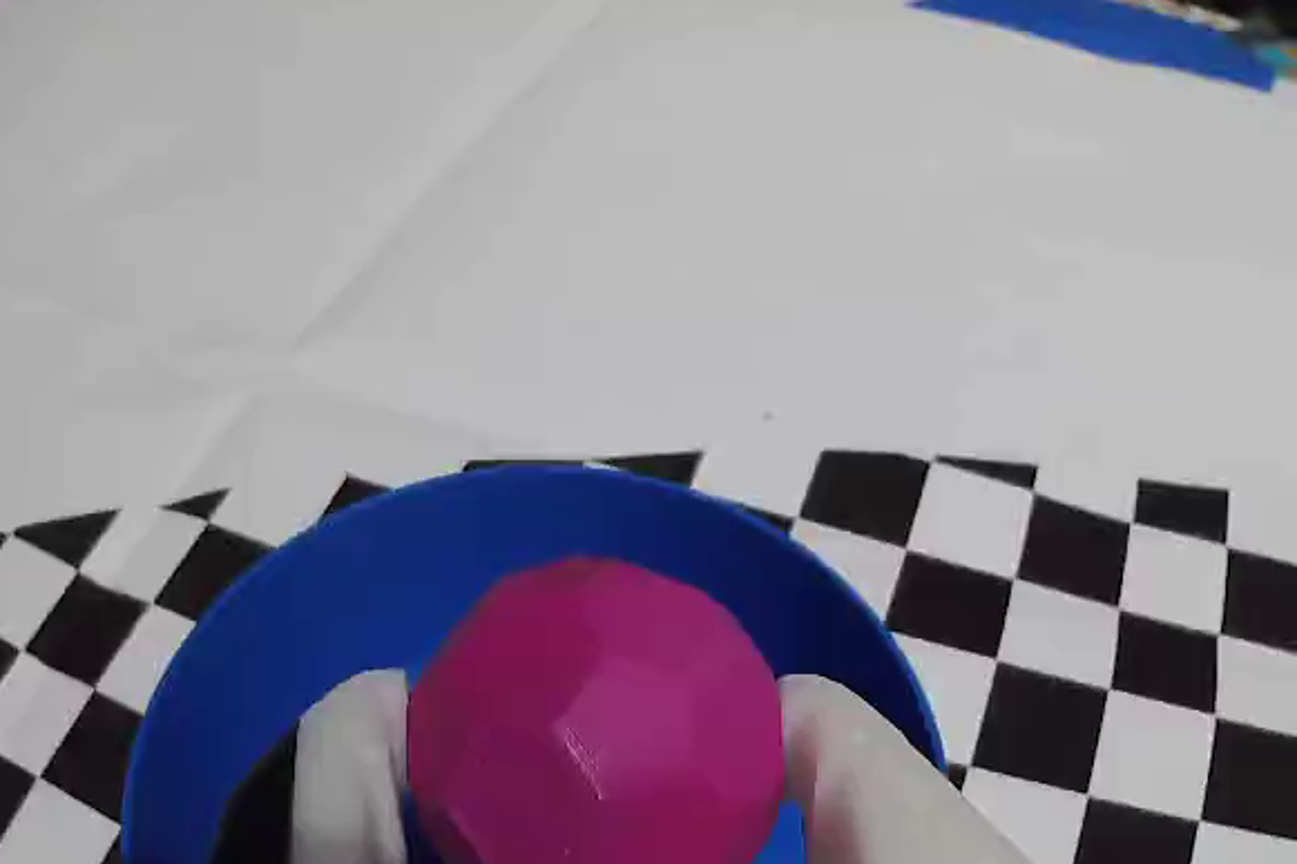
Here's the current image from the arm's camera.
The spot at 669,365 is 0 cm above the work surface.
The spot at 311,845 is 8 cm above the work surface.
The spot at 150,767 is 4 cm above the work surface.
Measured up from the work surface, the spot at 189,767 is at 3 cm.
